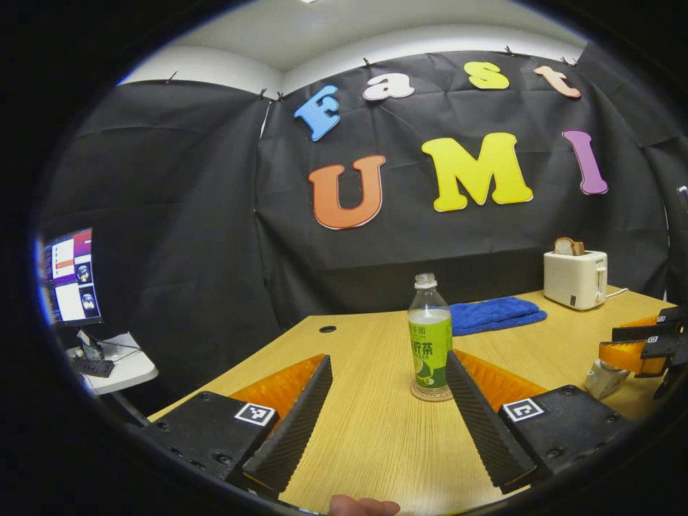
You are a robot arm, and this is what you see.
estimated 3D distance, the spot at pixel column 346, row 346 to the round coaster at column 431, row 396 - 27.7 centimeters
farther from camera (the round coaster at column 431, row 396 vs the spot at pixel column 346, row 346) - the spot at pixel column 346, row 346
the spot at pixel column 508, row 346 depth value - 32.1 centimeters
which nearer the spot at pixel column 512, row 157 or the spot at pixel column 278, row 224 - the spot at pixel column 512, row 157
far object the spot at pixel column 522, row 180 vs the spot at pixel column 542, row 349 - the spot at pixel column 522, row 180
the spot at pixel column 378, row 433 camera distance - 20.4 centimeters
